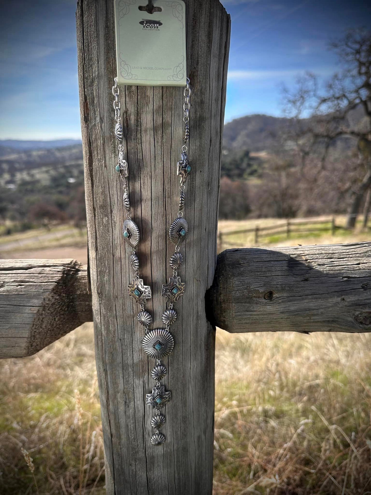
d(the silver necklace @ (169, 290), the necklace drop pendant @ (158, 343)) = 5 centimetres
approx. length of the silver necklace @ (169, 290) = 34 centimetres
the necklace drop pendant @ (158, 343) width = 3 centimetres
